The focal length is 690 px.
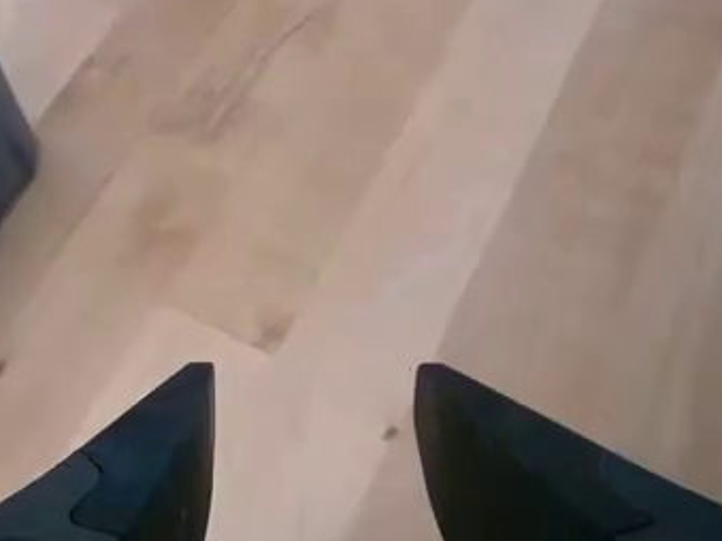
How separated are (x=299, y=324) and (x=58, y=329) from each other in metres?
0.087

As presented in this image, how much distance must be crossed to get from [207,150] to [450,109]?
9.5cm

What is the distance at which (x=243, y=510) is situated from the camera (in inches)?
8.26

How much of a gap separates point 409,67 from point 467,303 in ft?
0.342

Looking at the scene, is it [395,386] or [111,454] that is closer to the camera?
[111,454]

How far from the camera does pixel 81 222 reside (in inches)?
10.05

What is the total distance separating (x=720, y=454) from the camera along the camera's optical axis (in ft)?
0.720

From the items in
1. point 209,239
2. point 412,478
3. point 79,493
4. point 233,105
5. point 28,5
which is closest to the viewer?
point 79,493

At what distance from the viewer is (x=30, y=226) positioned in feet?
0.837

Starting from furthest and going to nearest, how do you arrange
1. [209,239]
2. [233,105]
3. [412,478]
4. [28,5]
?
[28,5] > [233,105] > [209,239] > [412,478]

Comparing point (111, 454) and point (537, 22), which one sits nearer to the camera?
point (111, 454)

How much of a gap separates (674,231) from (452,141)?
8.1 centimetres

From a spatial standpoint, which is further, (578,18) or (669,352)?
(578,18)

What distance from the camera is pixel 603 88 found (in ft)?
0.916

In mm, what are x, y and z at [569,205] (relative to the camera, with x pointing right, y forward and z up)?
(71, 257, 23)

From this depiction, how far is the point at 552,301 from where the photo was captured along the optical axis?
9.48 inches

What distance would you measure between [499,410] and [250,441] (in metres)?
0.145

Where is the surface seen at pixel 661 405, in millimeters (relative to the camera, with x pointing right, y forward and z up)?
(90, 226, -41)

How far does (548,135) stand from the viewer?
27.0cm

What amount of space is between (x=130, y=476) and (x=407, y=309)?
177 millimetres

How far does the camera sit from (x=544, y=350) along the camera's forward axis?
0.766ft

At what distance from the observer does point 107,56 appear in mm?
292

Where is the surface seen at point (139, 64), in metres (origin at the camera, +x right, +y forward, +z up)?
(-0.096, 0.290, 0.089)
